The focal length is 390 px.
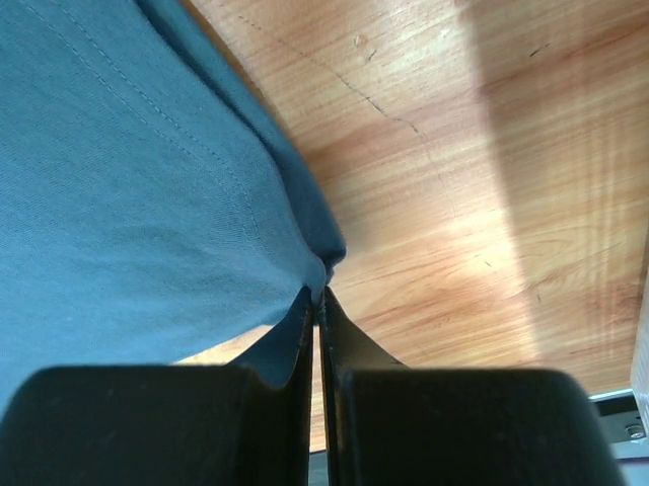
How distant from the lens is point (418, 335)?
0.654 feet

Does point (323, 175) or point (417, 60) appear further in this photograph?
point (323, 175)

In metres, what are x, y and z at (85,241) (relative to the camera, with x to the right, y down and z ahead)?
(-0.086, 0.000, 0.142)

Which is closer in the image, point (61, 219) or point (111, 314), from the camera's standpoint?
point (61, 219)

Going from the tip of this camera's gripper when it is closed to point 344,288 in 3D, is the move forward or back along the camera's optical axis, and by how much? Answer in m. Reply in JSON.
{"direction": "forward", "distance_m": 0.019}

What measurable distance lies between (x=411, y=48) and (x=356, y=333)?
0.072m

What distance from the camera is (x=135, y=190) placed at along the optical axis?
129 millimetres

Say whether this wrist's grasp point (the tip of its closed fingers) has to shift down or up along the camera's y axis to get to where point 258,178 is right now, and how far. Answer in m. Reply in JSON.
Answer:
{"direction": "up", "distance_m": 0.040}

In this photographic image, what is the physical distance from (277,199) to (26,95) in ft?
0.247

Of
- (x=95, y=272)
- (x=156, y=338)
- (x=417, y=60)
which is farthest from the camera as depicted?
(x=156, y=338)

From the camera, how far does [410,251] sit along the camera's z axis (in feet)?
0.501

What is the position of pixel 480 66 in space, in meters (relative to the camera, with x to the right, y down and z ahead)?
(0.042, -0.046, 0.101)

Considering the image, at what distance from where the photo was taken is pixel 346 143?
117 mm

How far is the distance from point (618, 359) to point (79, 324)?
0.957 feet

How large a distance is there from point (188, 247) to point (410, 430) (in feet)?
0.420

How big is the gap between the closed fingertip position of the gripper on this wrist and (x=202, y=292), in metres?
0.050

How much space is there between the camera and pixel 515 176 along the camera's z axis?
0.128 m

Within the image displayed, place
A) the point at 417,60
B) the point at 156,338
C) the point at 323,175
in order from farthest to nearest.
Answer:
the point at 156,338 → the point at 323,175 → the point at 417,60

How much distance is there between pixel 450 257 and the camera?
156mm

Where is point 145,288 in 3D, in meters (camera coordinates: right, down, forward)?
(-0.071, 0.019, 0.159)

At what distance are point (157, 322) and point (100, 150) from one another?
0.087m

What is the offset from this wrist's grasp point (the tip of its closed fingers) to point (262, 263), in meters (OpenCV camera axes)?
(-0.021, -0.012, 0.001)

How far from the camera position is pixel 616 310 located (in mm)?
189

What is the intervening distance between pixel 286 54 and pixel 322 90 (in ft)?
0.044

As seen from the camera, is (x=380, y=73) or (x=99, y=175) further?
(x=99, y=175)

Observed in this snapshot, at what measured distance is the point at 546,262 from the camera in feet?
0.529

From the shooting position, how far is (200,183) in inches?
5.00
